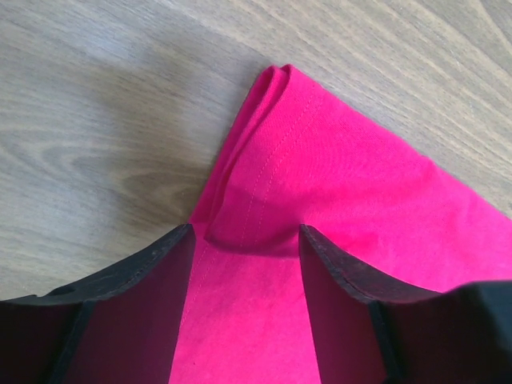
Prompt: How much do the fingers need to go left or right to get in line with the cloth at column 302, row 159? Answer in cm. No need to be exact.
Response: Roughly 3 cm right.

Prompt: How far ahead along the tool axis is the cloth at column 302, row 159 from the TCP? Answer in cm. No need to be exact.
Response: I'd say 3 cm.

